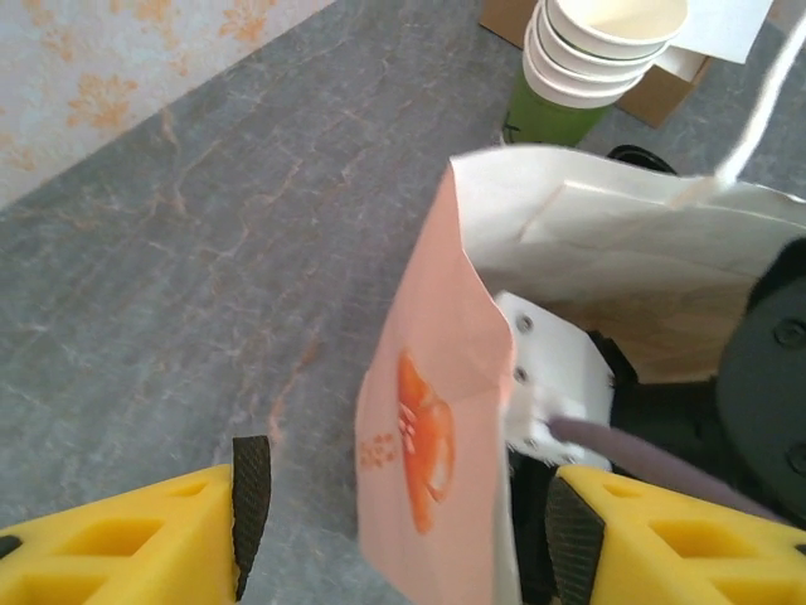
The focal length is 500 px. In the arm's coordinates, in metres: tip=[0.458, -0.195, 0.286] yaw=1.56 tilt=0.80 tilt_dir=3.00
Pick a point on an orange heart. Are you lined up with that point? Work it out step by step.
Orange heart: pixel (430, 440)
Where the gripper would land, going straight down: (355, 482)
Offset right in the image: about 0.017 m
Offset up in the image: about 0.014 m
Image right, in the arm's axes = (cos(yaw), sin(yaw)) = (cos(1.56), sin(1.56)) = (0.011, 1.000)
Image up, in the arm's axes = (-sin(yaw), cos(yaw)) = (-1.000, 0.011)
Move = offset right * image right + offset up * image up = 0.017 * (0.011, 1.000) + 0.014 * (-1.000, 0.011) = (-0.014, 0.017) m
Goal = tip + move = (0.458, -0.195) + (-0.014, 0.017) = (0.444, -0.178) m
Length of the move = sqrt((-0.014)^2 + 0.017^2) = 0.022 m
Lined up (within 0.02 m)? 0.022 >= 0.02, so no
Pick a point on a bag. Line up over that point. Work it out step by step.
Bag: pixel (627, 277)
Where the gripper would land, going straight down: (355, 482)
Offset right in the image: about 0.106 m
Offset up in the image: about 0.081 m
Image right, in the arm's axes = (cos(yaw), sin(yaw)) = (cos(1.56), sin(1.56)) = (0.011, 1.000)
Image up, in the arm's axes = (-sin(yaw), cos(yaw)) = (-1.000, 0.011)
Move = offset right * image right + offset up * image up = 0.106 * (0.011, 1.000) + 0.081 * (-1.000, 0.011) = (-0.080, 0.107) m
Goal = tip + move = (0.458, -0.195) + (-0.080, 0.107) = (0.378, -0.088) m
Length of the move = sqrt((-0.080)^2 + 0.107^2) = 0.134 m
Lined up before moving (within 0.02 m)? 0.134 >= 0.02, so no
